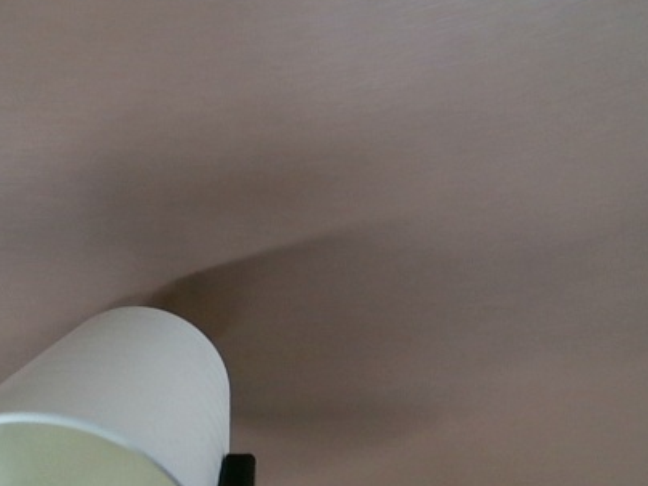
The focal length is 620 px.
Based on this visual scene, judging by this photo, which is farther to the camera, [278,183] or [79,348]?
[278,183]

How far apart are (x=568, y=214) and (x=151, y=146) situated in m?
0.137

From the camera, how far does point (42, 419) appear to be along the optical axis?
115 mm

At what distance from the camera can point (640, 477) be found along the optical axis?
0.232 m

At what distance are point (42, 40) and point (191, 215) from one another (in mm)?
74

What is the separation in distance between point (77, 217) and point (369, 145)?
10.2 cm

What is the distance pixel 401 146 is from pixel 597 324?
90mm

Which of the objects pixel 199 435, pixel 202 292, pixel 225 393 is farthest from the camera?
pixel 202 292

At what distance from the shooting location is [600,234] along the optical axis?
0.210 m

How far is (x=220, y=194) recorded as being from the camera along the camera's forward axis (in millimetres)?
206

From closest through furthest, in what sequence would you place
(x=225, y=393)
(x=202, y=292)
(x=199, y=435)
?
(x=199, y=435), (x=225, y=393), (x=202, y=292)

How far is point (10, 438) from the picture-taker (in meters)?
0.167

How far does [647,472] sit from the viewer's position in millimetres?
232

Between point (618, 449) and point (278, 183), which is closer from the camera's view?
point (278, 183)

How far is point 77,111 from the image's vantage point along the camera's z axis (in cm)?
19.9

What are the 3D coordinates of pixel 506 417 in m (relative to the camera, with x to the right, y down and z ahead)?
(0.064, 0.062, 0.227)

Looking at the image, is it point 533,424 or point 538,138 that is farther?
point 533,424

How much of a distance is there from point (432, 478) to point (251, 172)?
0.131 metres

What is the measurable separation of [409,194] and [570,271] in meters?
0.059

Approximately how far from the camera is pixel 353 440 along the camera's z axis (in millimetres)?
229

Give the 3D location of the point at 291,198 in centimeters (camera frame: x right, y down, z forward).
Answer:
(-1.1, -1.5, 20.7)

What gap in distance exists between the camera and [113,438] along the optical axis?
0.382 ft

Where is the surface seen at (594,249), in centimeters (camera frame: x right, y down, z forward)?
(8.7, 0.2, 21.1)
